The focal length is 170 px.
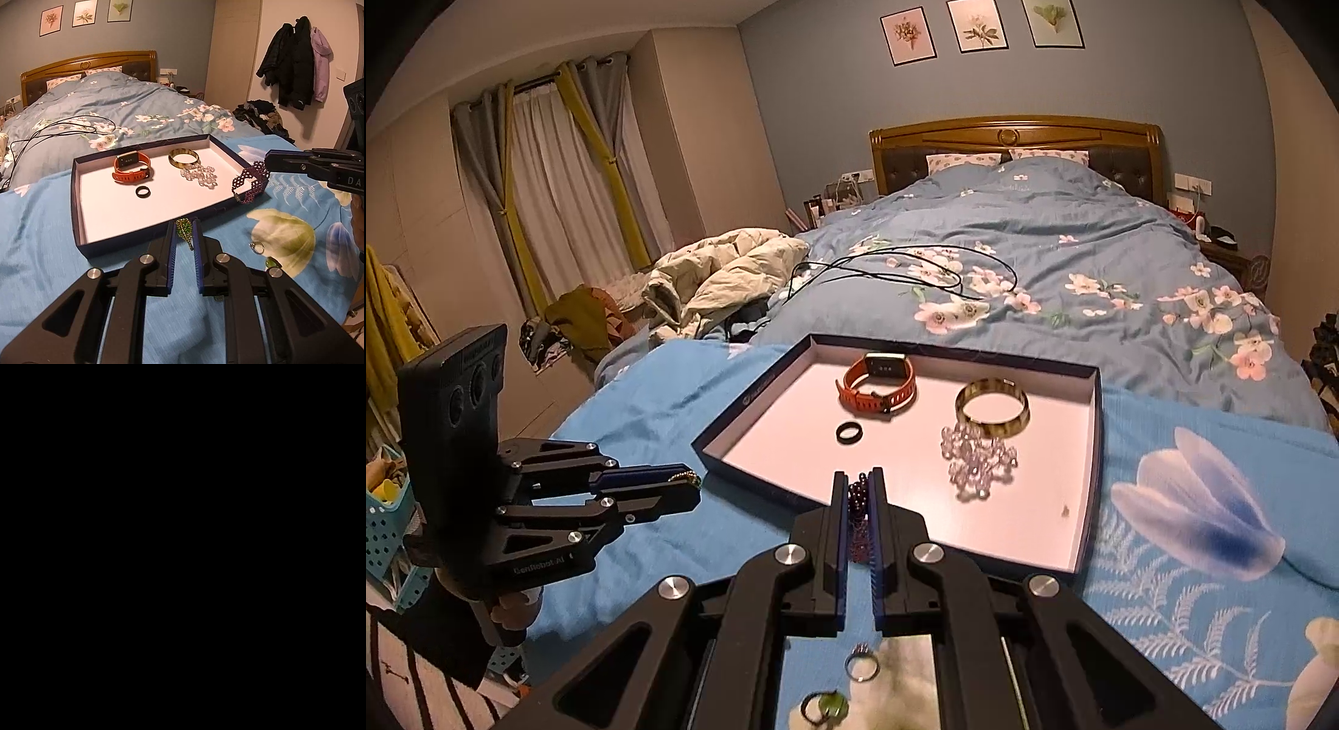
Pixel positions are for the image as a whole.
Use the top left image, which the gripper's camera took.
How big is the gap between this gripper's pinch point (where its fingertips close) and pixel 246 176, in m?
0.093

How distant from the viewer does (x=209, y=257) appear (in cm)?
8.4

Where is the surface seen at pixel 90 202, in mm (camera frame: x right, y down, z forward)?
(-141, 31, 236)

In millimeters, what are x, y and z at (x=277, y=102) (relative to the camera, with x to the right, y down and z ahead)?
(1007, -835, 1471)

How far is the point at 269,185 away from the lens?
1.021 ft

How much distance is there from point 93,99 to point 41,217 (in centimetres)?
99.5

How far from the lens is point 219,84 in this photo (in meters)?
2.180

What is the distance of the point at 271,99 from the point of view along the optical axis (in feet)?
5.035

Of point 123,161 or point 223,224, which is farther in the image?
point 123,161

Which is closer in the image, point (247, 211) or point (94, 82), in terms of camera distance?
point (247, 211)

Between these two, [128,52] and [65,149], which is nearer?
[65,149]

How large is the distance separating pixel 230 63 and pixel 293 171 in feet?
7.776

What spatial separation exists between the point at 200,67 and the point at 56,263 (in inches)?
110.70

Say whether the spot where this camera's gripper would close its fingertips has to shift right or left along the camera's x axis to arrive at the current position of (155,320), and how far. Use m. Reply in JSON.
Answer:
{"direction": "left", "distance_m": 0.027}

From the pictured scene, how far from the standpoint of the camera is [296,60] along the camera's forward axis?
91.6 centimetres

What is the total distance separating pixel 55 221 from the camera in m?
0.198

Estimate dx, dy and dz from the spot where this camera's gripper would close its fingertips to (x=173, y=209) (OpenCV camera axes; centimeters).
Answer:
(-1.3, 0.6, 11.4)

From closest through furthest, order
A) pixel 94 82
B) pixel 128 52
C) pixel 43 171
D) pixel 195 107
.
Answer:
pixel 43 171 → pixel 195 107 → pixel 94 82 → pixel 128 52

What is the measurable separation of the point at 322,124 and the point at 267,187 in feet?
4.629

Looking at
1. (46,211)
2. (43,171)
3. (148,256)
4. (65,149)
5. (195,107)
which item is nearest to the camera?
(148,256)

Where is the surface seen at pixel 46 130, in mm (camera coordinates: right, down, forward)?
(-522, -198, 492)

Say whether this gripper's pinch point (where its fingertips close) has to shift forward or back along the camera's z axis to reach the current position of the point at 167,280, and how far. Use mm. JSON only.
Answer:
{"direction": "back", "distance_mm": 62}

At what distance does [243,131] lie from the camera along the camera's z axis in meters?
0.738

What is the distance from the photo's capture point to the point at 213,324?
5.00 inches

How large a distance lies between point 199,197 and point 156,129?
1.750 feet

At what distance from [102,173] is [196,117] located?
67.8 cm

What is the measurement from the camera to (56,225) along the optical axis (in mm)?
193
